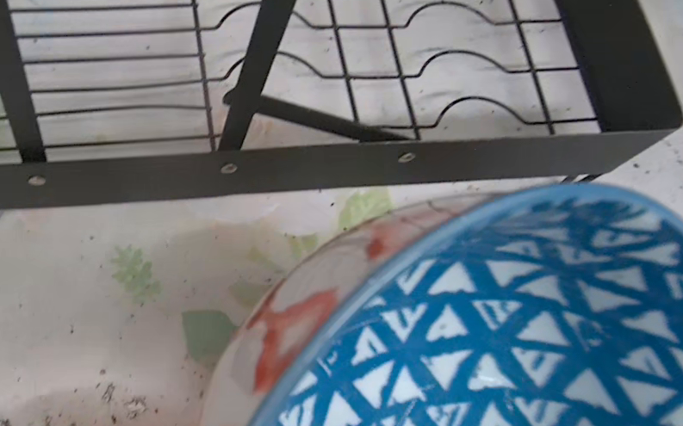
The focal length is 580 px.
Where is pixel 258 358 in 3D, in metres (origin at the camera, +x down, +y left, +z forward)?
(0.020, 0.013, 0.085)

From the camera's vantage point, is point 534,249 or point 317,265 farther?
point 534,249

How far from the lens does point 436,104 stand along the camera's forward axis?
407 millimetres

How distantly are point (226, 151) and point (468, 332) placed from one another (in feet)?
0.53

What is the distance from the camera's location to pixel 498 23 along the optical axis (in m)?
0.43

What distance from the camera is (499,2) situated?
444mm

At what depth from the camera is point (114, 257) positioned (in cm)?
31.0

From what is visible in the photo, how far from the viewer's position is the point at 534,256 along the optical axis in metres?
0.14

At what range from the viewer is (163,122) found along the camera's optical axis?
0.34 metres

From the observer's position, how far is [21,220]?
0.30 metres

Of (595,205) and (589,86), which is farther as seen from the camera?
(589,86)

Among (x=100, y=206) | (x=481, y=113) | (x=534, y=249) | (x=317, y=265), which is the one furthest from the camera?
(x=481, y=113)

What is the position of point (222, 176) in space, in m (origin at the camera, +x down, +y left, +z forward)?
(-0.018, 0.065, 0.298)

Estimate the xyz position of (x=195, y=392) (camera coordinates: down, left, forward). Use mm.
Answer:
(91, 80, 301)

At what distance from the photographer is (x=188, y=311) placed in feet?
1.03

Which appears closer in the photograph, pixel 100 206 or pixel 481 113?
pixel 100 206

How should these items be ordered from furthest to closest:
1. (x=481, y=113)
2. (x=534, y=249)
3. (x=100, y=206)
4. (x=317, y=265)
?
(x=481, y=113)
(x=100, y=206)
(x=534, y=249)
(x=317, y=265)

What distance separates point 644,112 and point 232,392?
1.192ft

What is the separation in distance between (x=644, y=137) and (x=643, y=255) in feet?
0.83

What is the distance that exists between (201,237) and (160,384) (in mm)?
83

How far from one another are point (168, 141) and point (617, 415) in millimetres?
266

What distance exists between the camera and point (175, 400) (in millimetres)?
296
